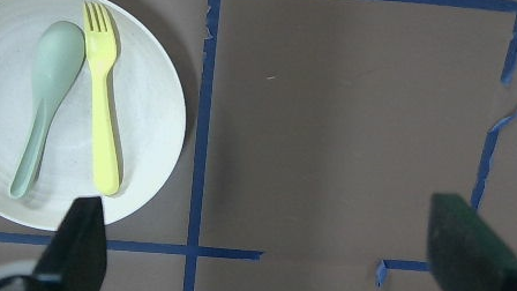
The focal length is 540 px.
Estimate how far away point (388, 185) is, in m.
0.457
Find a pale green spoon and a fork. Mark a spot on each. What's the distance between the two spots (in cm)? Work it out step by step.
Pale green spoon: at (59, 53), depth ~ 41.0 cm
Fork: at (97, 21), depth ~ 40.8 cm
Difference in the image plane ~ 3.8 cm
Depth difference = 41.0 - 40.8 = 0.2 cm
Distance = sqrt(difference in the image plane**2 + depth difference**2) = sqrt(3.8**2 + 0.2**2) = 3.8 cm
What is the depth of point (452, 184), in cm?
45.7
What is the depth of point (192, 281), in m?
0.483
